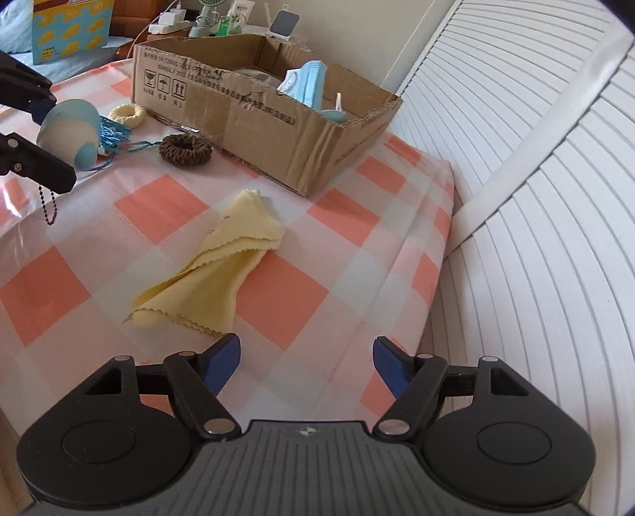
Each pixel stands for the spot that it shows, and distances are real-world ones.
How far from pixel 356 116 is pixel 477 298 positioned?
316mm

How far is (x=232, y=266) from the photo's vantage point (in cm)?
18.2

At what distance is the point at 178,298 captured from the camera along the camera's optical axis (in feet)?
0.507

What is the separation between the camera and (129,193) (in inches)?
7.79

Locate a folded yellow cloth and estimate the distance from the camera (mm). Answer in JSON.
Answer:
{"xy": [214, 270], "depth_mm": 172}

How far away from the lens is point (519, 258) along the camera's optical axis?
247mm

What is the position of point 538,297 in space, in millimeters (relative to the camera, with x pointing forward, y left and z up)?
(210, -212, -23)

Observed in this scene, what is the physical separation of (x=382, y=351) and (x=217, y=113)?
9.23 inches

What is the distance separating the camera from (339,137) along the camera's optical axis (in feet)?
0.667

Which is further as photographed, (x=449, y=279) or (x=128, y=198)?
(x=449, y=279)

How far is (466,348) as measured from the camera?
0.938ft

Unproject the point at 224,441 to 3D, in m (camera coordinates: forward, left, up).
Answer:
(0.051, 0.017, -0.034)

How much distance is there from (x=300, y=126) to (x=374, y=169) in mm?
158

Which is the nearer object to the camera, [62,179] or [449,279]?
[62,179]

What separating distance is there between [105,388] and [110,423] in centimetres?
2.4

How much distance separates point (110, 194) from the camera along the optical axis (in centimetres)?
19.0

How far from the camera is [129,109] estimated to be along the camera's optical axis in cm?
24.4

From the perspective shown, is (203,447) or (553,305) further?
(553,305)
